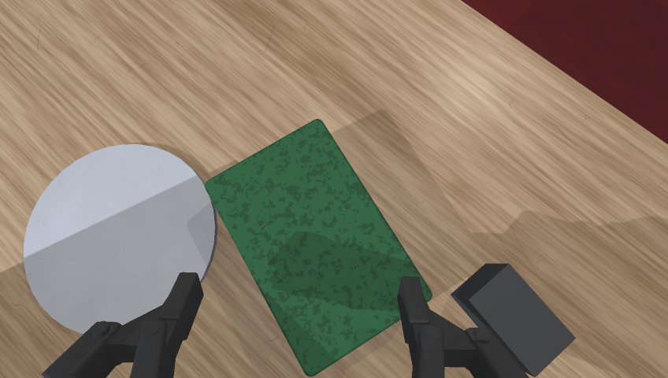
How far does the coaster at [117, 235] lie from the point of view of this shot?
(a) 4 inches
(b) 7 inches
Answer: b
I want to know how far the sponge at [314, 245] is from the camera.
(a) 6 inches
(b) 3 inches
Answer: a
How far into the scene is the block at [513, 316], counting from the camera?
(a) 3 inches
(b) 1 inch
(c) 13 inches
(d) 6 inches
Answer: d
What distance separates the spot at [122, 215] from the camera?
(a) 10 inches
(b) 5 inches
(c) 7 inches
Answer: c
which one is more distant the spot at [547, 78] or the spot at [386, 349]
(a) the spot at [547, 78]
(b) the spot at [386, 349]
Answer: a
